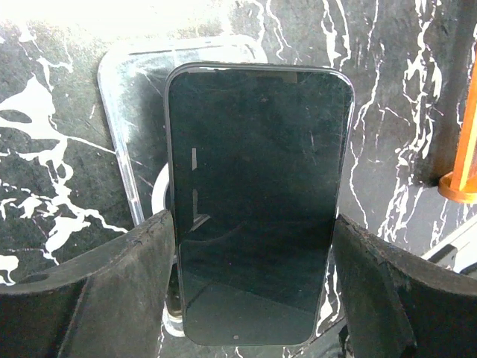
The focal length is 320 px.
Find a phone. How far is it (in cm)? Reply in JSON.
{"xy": [258, 115], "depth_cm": 12.2}
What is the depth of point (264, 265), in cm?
14.7
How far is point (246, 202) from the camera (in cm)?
13.5
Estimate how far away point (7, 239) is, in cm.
12.6
